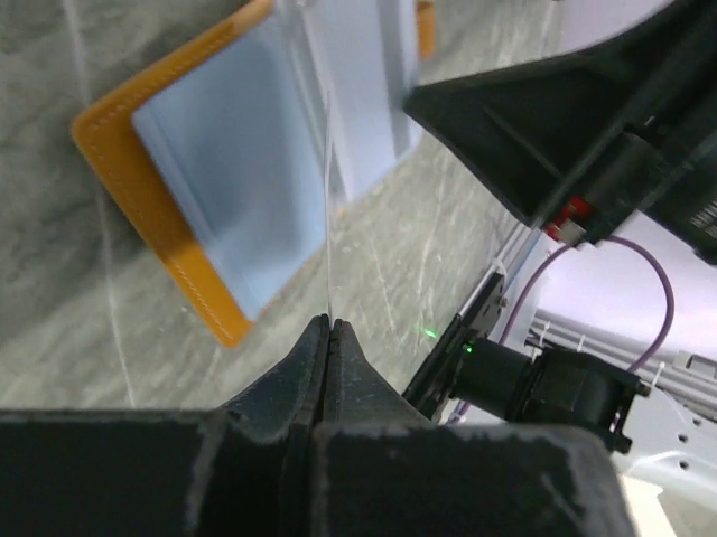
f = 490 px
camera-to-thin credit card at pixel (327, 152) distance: 19.7 centimeters
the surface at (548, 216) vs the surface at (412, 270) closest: The surface at (548, 216)
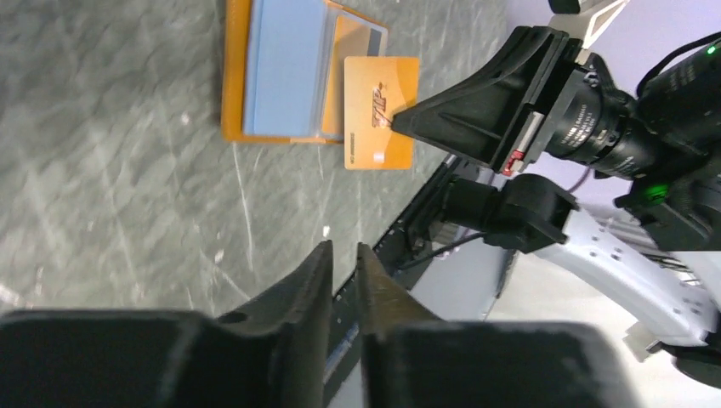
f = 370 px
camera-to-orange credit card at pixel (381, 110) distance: 28.0 centimeters
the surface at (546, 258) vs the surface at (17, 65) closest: The surface at (17, 65)
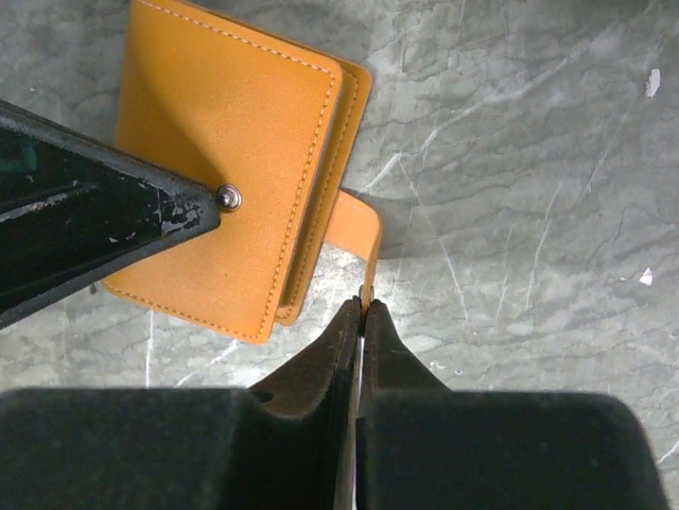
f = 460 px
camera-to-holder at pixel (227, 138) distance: 14.6 centimeters
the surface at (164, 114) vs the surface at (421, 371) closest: The surface at (421, 371)
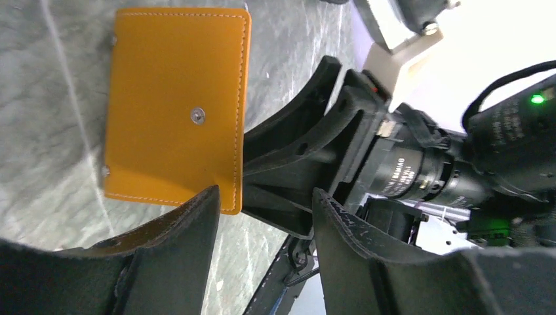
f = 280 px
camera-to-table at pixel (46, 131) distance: 14.1 centimeters
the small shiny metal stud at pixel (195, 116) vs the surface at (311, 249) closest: The small shiny metal stud at pixel (195, 116)
